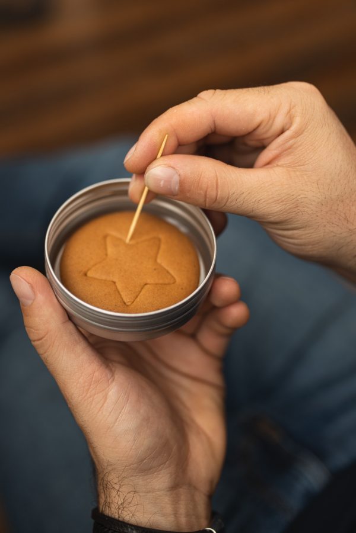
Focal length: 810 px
Input: which is nearer, the metal tin or point (x=241, y=376)
Output: the metal tin
Input: What is the Euclidean distance between the metal tin at (x=121, y=202) and point (x=212, y=119)?
Output: 66 mm
Input: What's the distance from my viewpoint to the wooden toothpick?
Output: 403 mm
Input: Would point (x=212, y=119) be farther from the viewpoint than point (x=237, y=232)? (yes/no)
Output: no
Input: How far into the scene is point (x=170, y=286), counting from the camera?
Output: 394 mm
